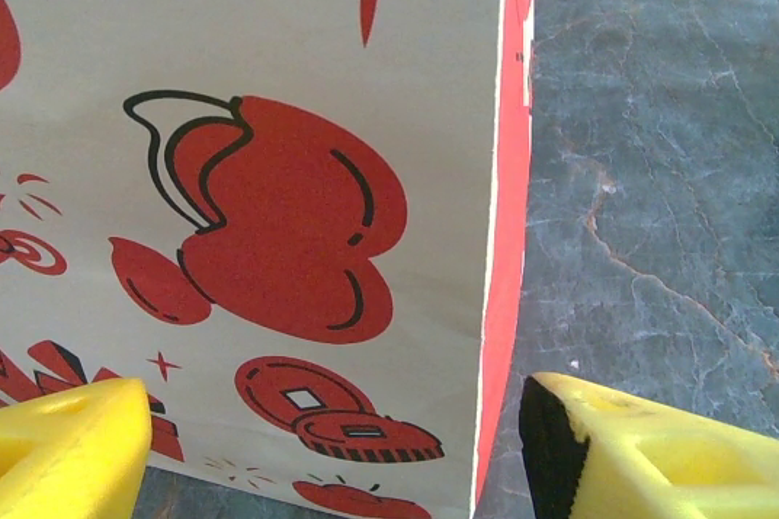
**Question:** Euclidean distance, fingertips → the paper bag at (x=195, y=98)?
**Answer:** The paper bag at (x=195, y=98) is 5 centimetres away.

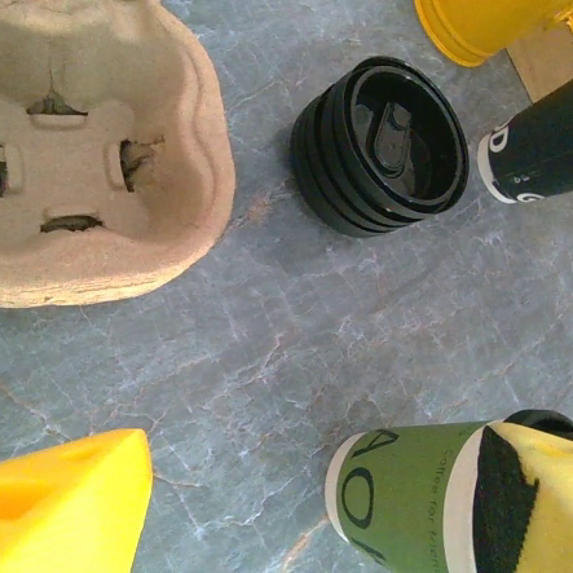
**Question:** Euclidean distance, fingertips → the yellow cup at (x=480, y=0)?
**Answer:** The yellow cup at (x=480, y=0) is 38 centimetres away.

